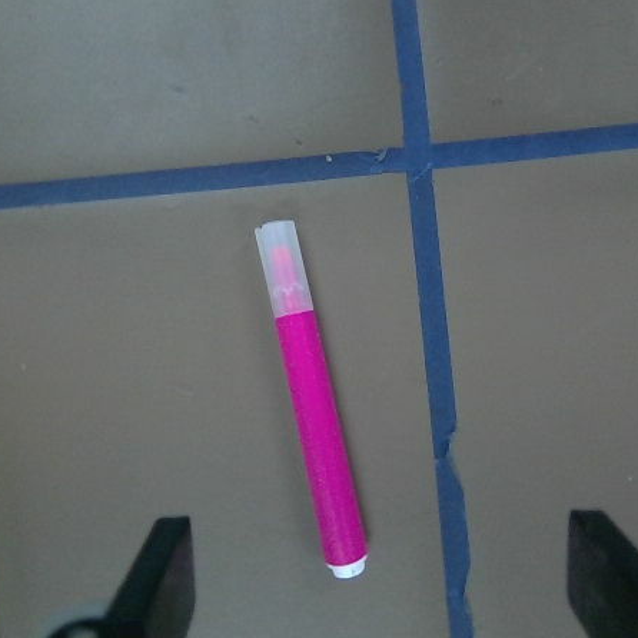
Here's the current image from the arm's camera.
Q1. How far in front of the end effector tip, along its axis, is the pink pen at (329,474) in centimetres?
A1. Looks like 8.1 centimeters.

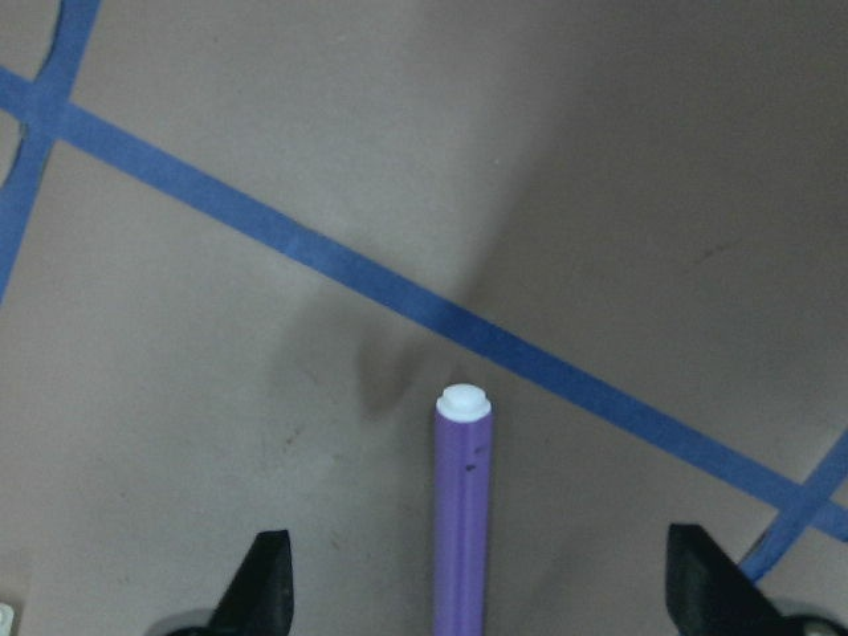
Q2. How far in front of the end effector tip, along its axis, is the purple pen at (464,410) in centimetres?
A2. Looks like 1.2 centimeters.

